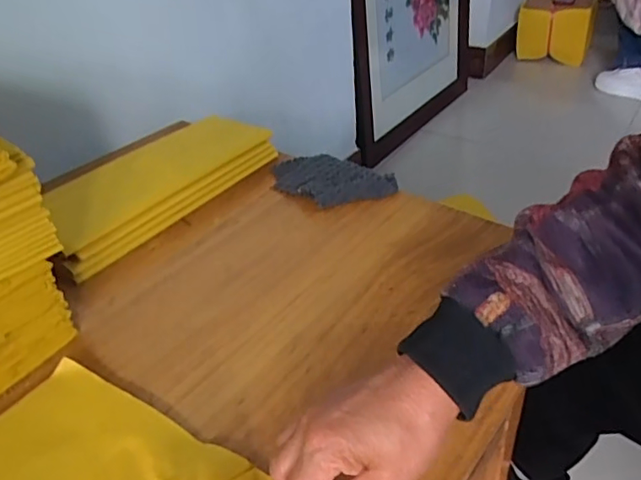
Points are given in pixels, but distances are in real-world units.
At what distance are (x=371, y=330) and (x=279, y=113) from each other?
1141 millimetres

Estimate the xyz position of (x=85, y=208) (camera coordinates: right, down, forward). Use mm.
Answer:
(-266, -36, 629)

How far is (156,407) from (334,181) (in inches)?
13.70

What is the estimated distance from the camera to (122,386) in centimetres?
46.4

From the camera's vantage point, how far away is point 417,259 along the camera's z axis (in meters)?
0.569

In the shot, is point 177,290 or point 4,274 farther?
point 177,290

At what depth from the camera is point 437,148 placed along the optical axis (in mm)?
1835

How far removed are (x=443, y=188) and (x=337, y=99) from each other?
50.7 cm

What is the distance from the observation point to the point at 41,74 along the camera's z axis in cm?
97.8

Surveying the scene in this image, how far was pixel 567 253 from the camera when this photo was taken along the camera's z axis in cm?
32.5

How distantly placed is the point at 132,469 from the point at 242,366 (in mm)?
119

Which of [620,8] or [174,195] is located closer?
[174,195]

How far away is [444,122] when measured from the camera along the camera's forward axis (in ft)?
6.226

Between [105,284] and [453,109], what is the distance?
163.8cm

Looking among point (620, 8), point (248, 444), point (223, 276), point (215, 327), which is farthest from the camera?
point (620, 8)

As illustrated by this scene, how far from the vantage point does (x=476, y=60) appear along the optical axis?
2.154 m

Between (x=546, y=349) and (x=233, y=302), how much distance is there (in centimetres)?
32.3

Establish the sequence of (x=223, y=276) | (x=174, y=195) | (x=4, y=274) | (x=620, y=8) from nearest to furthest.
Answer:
(x=4, y=274)
(x=223, y=276)
(x=174, y=195)
(x=620, y=8)

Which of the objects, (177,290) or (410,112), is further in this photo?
(410,112)

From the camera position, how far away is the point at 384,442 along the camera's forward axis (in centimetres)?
30.1

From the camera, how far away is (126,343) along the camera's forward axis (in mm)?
506

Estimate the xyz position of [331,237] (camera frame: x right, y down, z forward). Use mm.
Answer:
(13, -3, 623)

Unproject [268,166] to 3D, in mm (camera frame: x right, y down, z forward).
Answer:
(-70, -100, 747)
